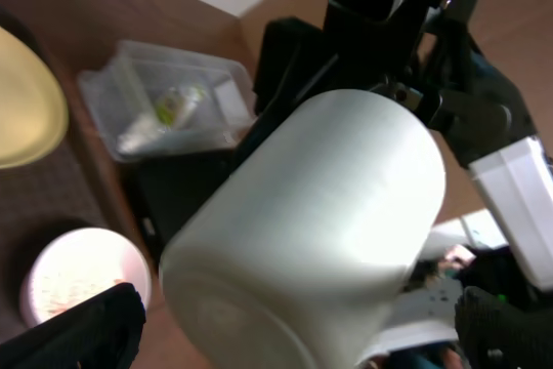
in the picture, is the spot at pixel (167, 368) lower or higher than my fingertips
The spot at pixel (167, 368) is lower in the picture.
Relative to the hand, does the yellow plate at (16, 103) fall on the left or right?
Hmm, left.
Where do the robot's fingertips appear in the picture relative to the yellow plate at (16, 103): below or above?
The robot's fingertips appear below the yellow plate at (16, 103) in the picture.
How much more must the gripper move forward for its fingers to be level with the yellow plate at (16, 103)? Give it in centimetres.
30.4 centimetres more.
